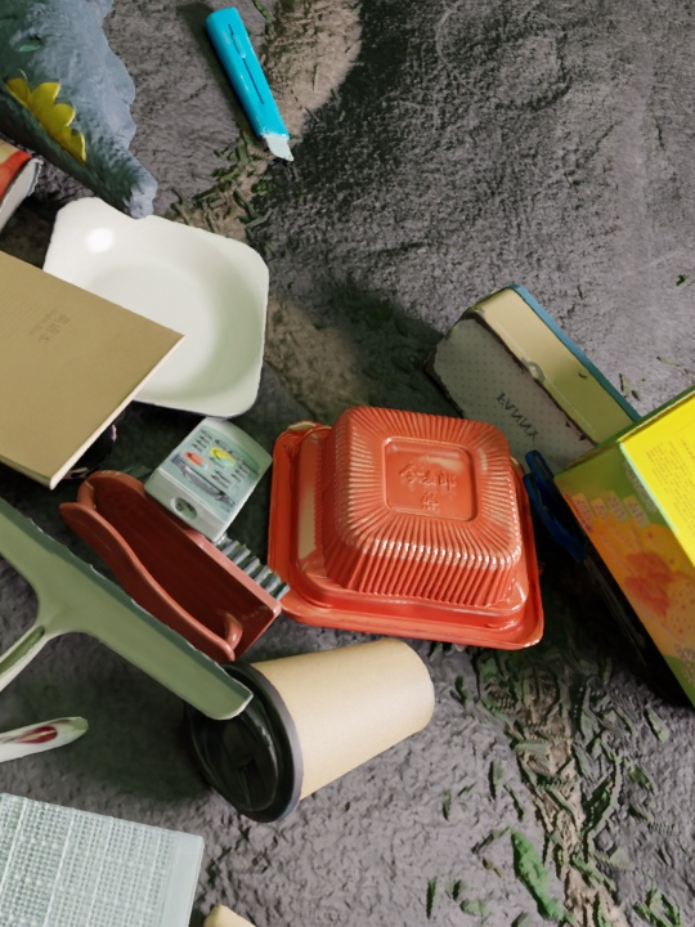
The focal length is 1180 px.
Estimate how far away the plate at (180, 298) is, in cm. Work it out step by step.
Opposite edges: (42, 268), (265, 335)
True size across the line of sight ≈ 16.5 cm
Apparent size = √((265 − 42)² + (335 − 268)²) = 233 px
Depth = focal length × true size / apparent size = 1180 × 16.5 / 233 = 83.6 cm
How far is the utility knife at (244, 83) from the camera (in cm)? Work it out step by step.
Opposite edges: (217, 9), (281, 158)
True size across the line of sight ≈ 13.7 cm
Apparent size = √((281 − 217)² + (158 − 9)²) = 162 px
Depth = focal length × true size / apparent size = 1180 × 13.7 / 162 = 99.8 cm
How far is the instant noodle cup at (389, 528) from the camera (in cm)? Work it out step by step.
Opposite edges: (267, 532), (534, 532)
True size across the line of sight ≈ 17.6 cm
Apparent size = 534 − 267 = 267 px
Depth = focal length × true size / apparent size = 1180 × 17.6 / 267 = 77.8 cm
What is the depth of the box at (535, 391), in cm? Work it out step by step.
Opposite edges: (462, 313), (588, 453)
True size across the line of sight ≈ 13.9 cm
Apparent size = √((588 − 462)² + (453 − 313)²) = 188 px
Depth = focal length × true size / apparent size = 1180 × 13.9 / 188 = 87.2 cm
